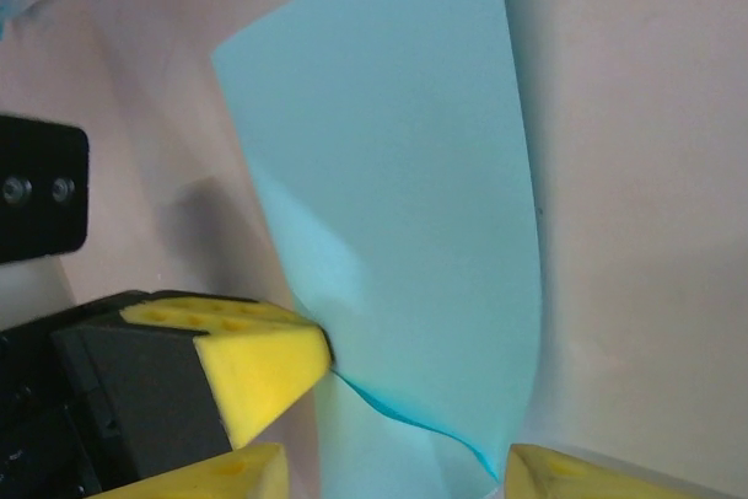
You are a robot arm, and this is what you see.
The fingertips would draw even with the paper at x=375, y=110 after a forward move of 4.7 centimeters.
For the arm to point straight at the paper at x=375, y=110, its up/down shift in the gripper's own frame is 6.1 centimeters up.
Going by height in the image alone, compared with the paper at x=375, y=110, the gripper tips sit lower.
